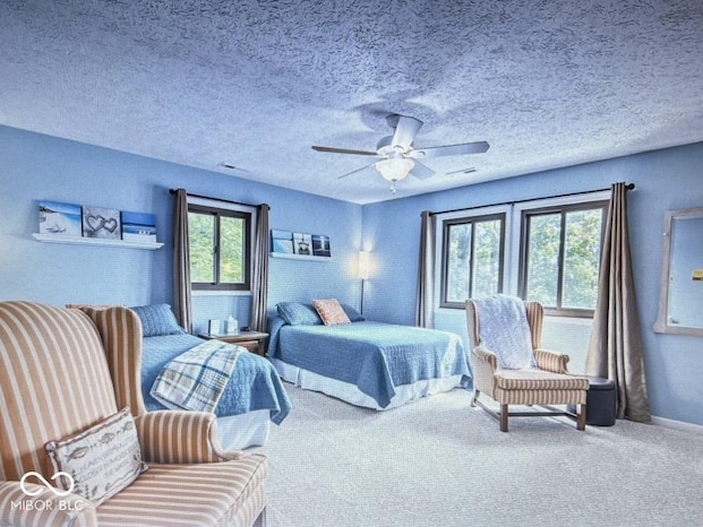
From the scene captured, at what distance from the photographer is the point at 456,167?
13.2 feet

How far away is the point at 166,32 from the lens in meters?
1.87

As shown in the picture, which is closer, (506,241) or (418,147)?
(418,147)

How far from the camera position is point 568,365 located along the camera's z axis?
388cm

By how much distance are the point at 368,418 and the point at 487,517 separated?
1.48 metres

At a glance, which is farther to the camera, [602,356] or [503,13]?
[602,356]

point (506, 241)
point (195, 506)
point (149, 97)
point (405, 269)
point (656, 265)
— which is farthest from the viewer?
point (405, 269)

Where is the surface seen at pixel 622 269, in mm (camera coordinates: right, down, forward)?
(2476, 56, 3420)

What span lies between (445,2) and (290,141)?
2.01 meters

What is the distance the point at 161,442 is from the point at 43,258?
2.84m

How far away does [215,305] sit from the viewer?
4.49 m

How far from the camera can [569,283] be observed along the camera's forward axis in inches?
156

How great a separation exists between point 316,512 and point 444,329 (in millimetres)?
3316

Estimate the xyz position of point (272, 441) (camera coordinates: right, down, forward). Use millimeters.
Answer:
(-584, 1316, 2782)

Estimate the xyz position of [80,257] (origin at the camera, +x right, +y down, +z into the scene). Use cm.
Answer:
(-259, -6, 362)

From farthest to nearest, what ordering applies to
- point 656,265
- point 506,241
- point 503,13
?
point 506,241 → point 656,265 → point 503,13

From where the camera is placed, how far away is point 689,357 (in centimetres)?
317

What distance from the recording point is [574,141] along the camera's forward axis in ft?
10.5

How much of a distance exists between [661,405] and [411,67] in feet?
11.7

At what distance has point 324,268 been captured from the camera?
5.58 metres

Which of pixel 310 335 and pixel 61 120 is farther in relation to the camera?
pixel 310 335

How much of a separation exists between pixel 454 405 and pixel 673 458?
5.33ft

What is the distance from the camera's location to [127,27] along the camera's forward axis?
6.05 ft
